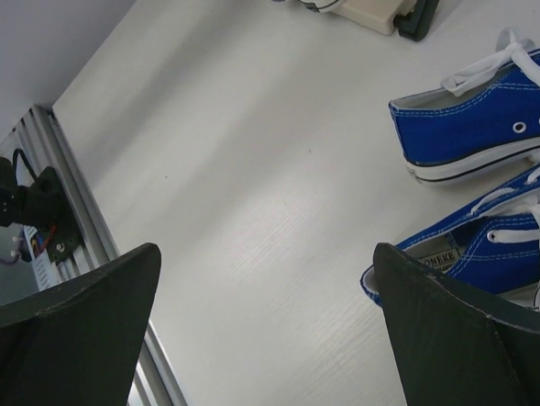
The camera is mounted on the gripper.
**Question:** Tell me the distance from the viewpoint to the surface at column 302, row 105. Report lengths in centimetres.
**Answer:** ~44.7 centimetres

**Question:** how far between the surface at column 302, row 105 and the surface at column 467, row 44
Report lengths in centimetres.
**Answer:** ~18.8 centimetres

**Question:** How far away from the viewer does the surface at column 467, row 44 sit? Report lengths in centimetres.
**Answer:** ~36.8 centimetres

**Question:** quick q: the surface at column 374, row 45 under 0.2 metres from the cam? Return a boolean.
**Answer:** false

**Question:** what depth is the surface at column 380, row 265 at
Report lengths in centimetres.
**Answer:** ~14.1 centimetres

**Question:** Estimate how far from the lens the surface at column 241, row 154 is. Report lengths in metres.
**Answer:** ~0.471 metres

